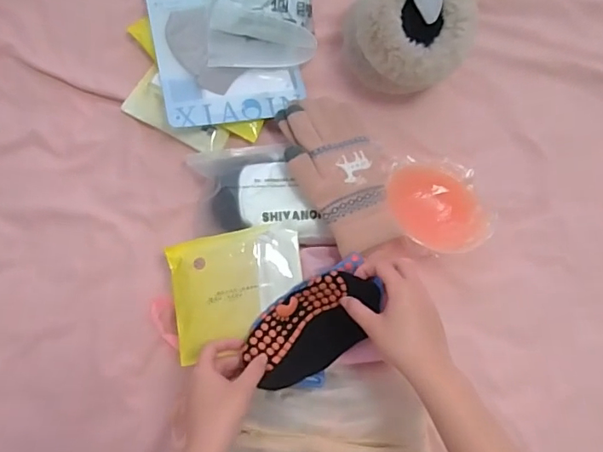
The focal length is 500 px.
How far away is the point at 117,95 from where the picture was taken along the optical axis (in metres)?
0.627

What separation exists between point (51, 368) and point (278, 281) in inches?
11.45

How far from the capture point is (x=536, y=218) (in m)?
0.647

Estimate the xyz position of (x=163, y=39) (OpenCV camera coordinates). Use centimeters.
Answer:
(-17.2, -23.1, 60.2)

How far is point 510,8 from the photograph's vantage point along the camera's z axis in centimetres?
67.6

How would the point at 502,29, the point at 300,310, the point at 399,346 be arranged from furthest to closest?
the point at 502,29 > the point at 300,310 > the point at 399,346

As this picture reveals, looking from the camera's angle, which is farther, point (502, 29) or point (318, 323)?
point (502, 29)

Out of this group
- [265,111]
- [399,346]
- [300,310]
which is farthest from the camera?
[265,111]

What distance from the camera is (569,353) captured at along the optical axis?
2.086ft

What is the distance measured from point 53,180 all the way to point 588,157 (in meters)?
0.678

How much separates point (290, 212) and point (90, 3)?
15.24 inches

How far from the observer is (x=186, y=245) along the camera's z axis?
1.858 feet

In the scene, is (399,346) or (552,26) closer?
(399,346)

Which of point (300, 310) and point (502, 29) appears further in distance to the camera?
point (502, 29)

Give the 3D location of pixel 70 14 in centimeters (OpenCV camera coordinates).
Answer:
(-30.6, -28.0, 63.2)

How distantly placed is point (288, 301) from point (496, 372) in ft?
0.855

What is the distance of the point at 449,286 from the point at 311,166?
21.9 centimetres

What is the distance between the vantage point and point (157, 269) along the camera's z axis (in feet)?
1.972

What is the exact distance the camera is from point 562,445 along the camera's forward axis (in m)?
0.623

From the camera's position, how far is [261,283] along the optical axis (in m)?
0.561

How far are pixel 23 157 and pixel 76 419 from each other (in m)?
0.323

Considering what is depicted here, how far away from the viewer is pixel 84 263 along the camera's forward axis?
599mm

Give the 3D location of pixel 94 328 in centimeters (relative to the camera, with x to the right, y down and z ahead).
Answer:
(-24.6, 12.2, 59.2)
